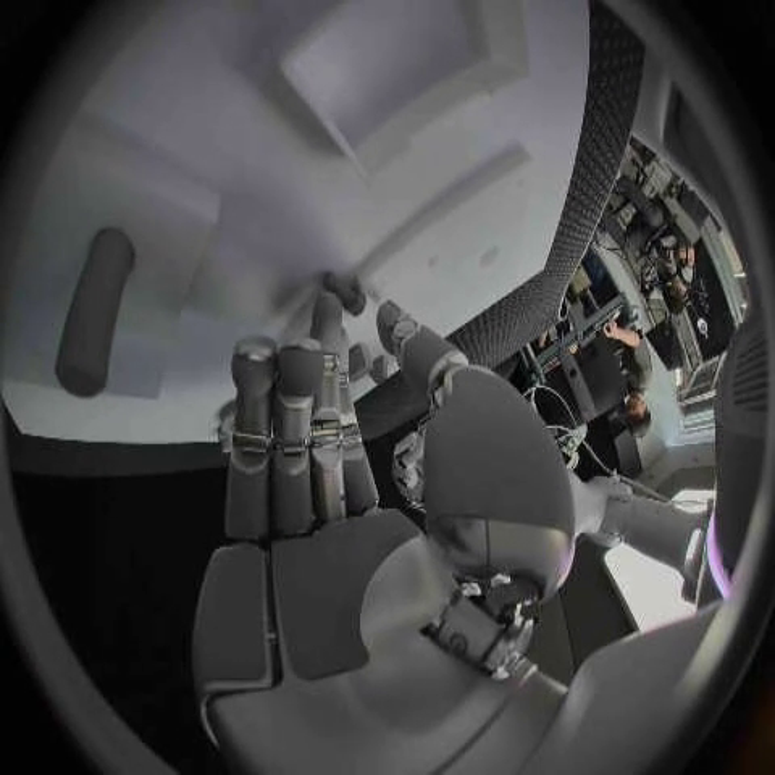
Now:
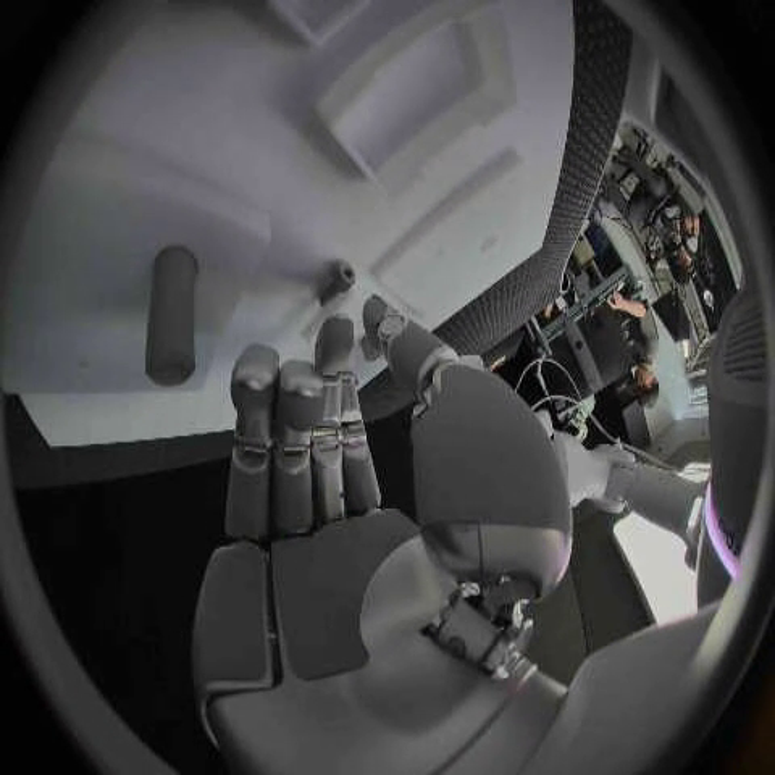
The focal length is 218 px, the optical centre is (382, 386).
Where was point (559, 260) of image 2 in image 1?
[560, 284]
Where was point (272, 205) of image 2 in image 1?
[229, 186]
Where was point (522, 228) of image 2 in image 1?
[526, 242]
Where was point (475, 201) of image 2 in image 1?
[476, 201]
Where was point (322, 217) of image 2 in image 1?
[290, 204]
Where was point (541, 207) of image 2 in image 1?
[547, 220]
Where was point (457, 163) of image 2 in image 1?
[457, 153]
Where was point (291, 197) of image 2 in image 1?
[252, 177]
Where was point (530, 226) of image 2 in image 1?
[534, 242]
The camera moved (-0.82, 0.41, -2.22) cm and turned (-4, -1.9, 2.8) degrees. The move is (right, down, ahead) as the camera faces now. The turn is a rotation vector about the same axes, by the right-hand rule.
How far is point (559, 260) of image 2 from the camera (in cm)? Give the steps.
Match in image 1: (560, 284)
Lens distortion: too large to triangulate
Depth: about 27.9 cm
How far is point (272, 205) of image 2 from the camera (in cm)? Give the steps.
Match in image 1: (229, 186)
Lens distortion: too large to triangulate
Depth: about 7.2 cm
